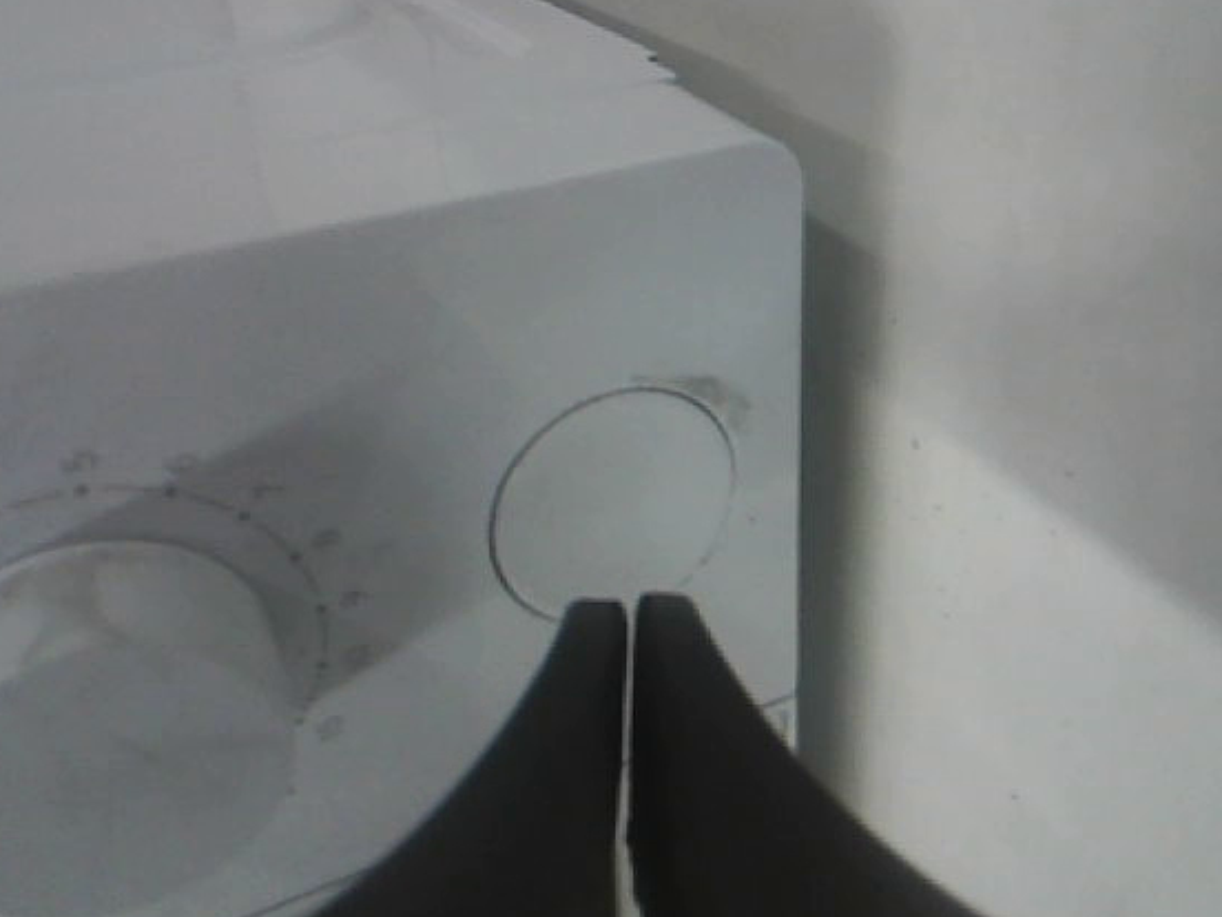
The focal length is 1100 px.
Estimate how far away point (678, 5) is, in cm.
19.7
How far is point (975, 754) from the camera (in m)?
0.17
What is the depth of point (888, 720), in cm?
18.6
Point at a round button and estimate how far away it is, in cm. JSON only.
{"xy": [614, 499], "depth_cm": 14.4}
